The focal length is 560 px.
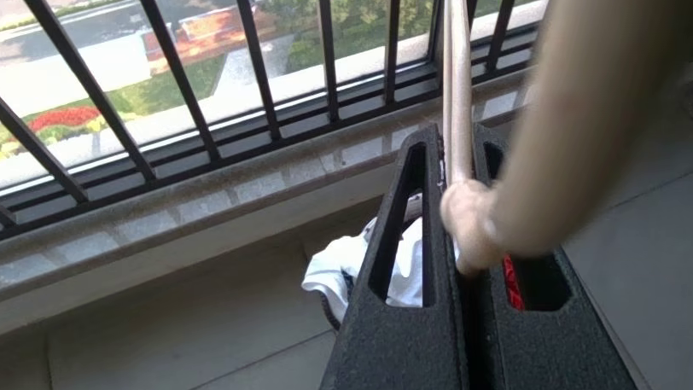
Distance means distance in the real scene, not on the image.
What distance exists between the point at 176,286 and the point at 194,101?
1.494 ft

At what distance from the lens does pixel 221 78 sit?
2.989 ft

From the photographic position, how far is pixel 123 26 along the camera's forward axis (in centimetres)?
76.0

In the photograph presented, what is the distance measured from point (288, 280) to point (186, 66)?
1.691 ft

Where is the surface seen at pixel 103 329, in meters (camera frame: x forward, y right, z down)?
(1.135, -0.461, 0.258)

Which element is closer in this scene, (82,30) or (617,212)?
(82,30)

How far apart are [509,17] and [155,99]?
638mm

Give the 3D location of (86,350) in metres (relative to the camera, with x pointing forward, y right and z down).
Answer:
(1.117, -0.484, 0.292)

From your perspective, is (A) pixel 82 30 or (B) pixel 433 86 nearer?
(A) pixel 82 30

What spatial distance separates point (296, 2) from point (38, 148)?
1.397ft

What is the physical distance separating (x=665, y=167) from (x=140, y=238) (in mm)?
1123

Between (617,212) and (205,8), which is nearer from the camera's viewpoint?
(205,8)

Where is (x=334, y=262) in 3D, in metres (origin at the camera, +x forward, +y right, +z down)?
(0.866, -0.014, 0.103)

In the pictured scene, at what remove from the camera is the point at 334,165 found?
1.040 m

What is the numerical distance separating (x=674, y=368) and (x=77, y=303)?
1.133 m

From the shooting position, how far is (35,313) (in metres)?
1.028

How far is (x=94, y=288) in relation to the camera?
3.398 ft

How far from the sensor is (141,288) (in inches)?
45.92

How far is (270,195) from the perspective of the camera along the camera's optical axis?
102.7cm

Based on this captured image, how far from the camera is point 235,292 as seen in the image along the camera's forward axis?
46.40 inches

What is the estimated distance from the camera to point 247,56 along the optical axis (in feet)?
2.900
